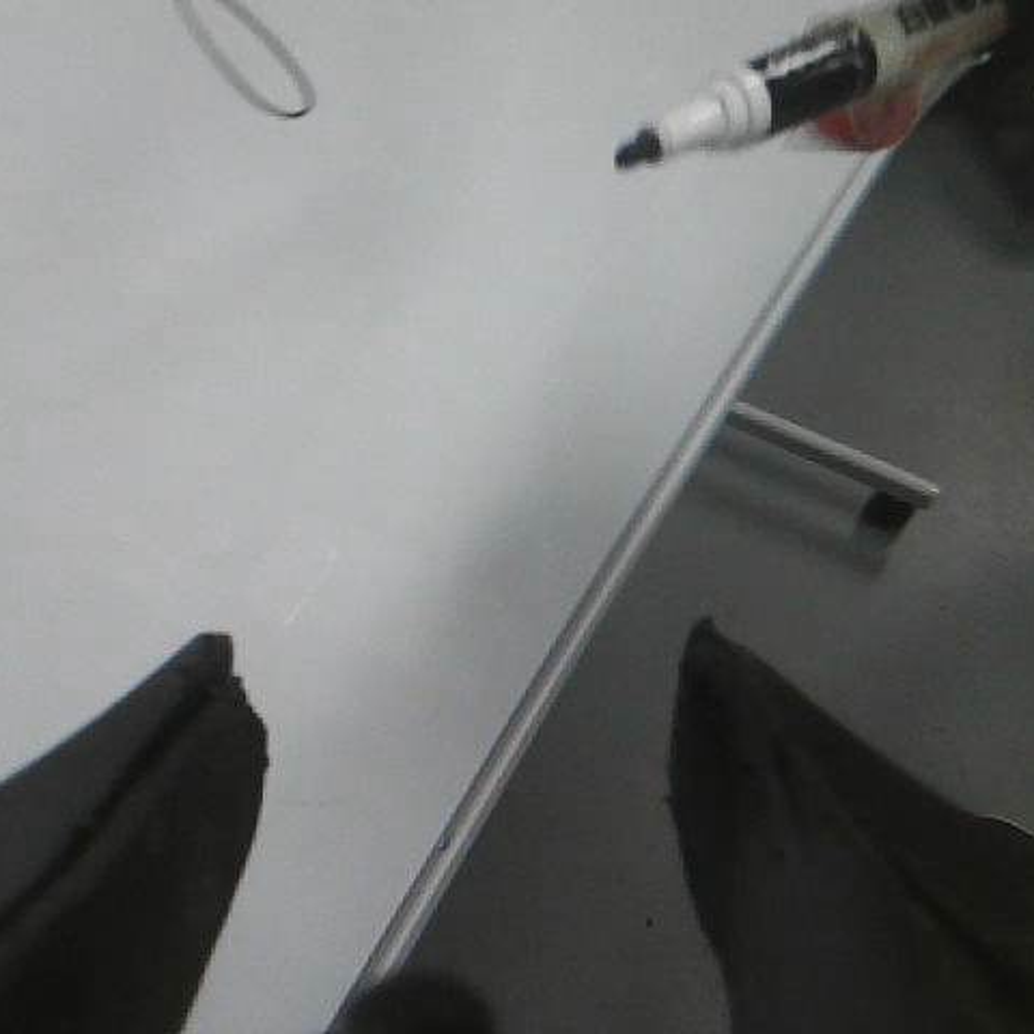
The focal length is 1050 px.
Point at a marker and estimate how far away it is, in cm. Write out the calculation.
Pixel: (864, 52)
Edge pixels: (794, 41), (822, 113)
Size in pixels = sqrt((822 - 794)^2 + (113 - 41)^2) = 77 px
Physical size: about 1.4 cm
Distance = focal length * physical size / size in pixels = 1050 * 1.4 / 77 = 19.1 cm
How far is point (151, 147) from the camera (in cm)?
32.3
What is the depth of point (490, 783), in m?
0.45
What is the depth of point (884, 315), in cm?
143.6
